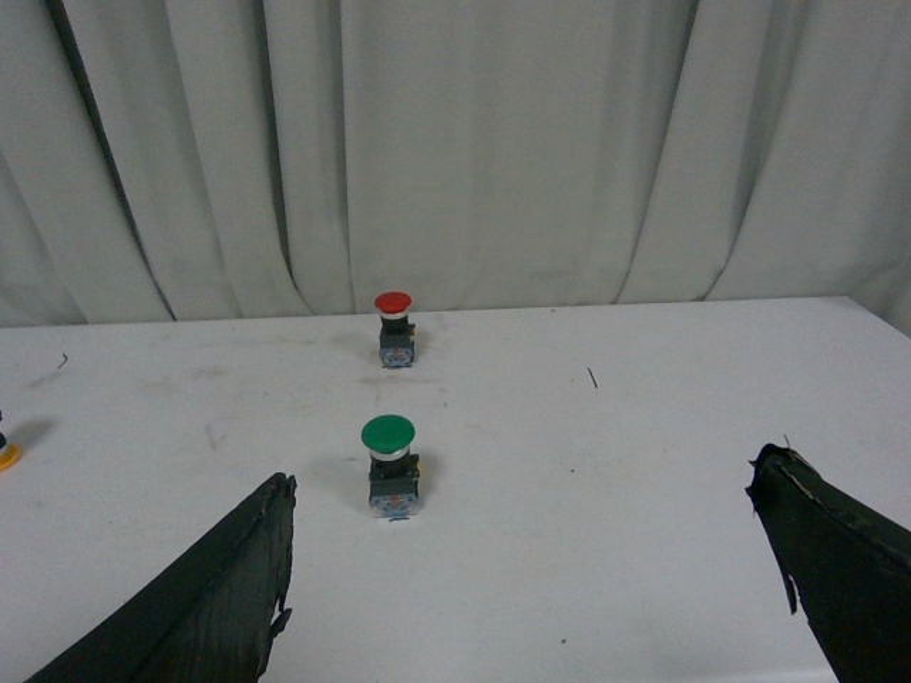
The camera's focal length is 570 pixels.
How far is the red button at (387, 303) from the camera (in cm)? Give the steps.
Actual size ≈ 3.7 cm
Edge pixels: (375, 303), (410, 303)
Size in pixels = 410 - 375 = 35 px
Distance from the camera = focal length × actual size / size in pixels = 570 × 3.7 / 35 = 60.3 cm
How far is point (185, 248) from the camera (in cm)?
64.8
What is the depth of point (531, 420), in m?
0.54
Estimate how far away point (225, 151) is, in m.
0.57
